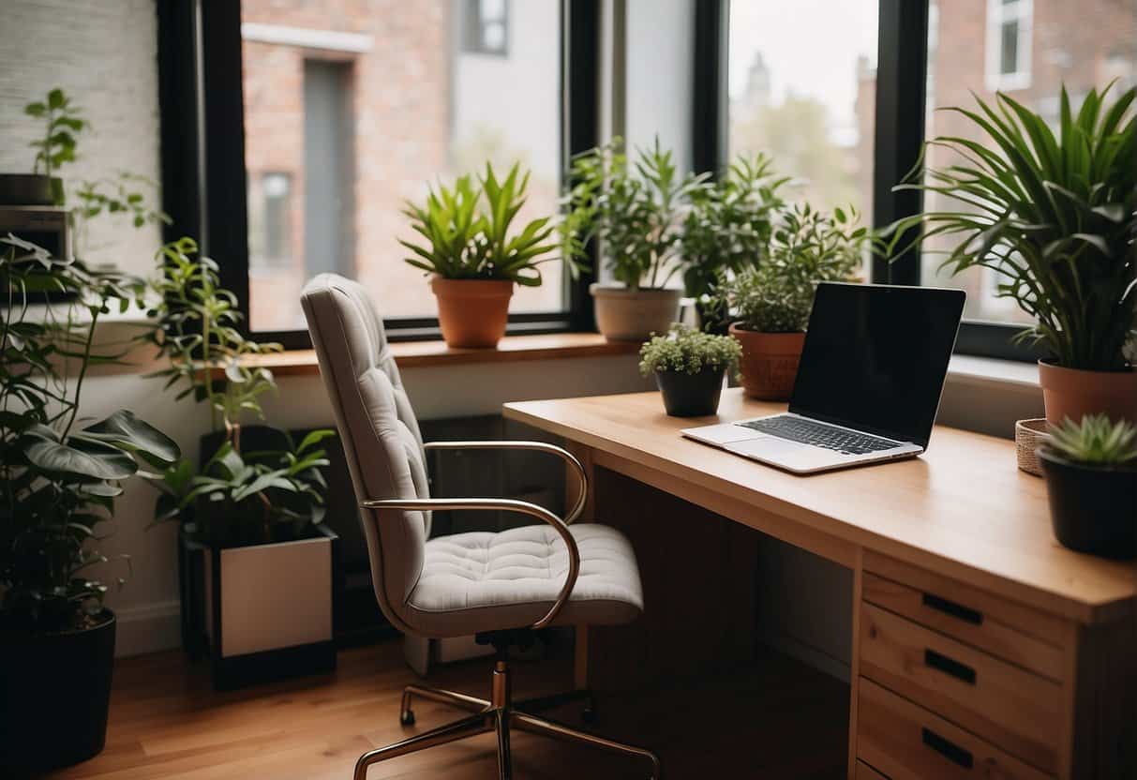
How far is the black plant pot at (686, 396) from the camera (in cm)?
231.2
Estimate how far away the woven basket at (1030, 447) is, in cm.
182.0
